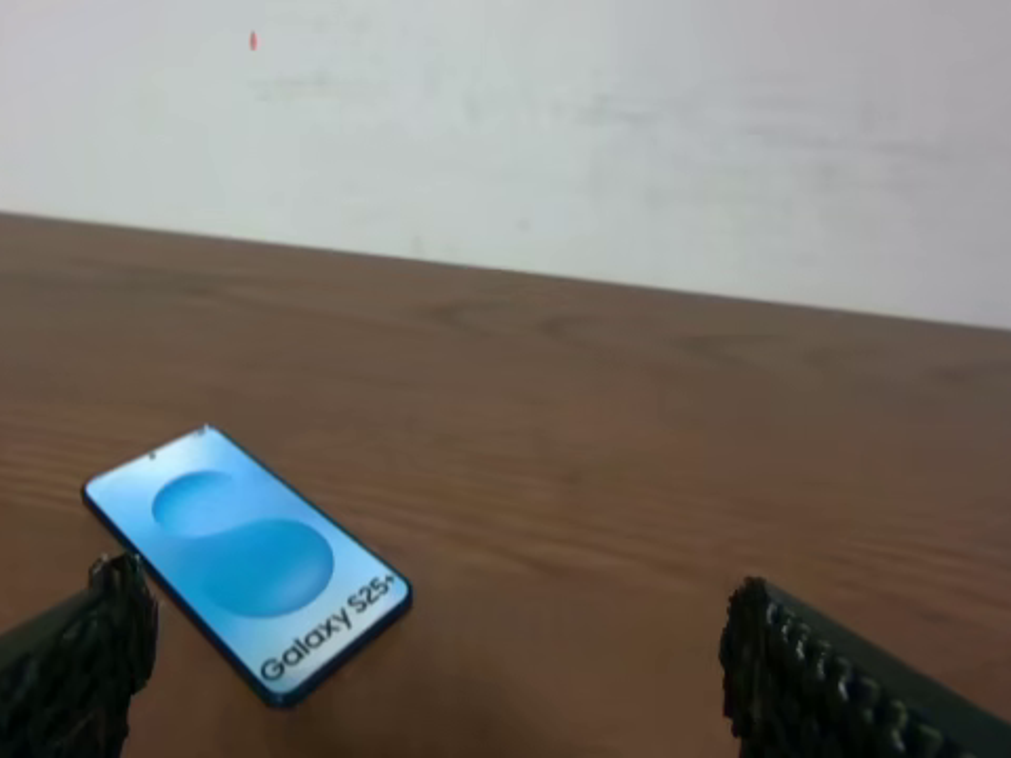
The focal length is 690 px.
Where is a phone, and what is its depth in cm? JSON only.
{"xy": [276, 582], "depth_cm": 28.9}
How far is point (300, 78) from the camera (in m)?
0.54
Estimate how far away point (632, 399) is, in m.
0.45
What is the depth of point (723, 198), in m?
0.56
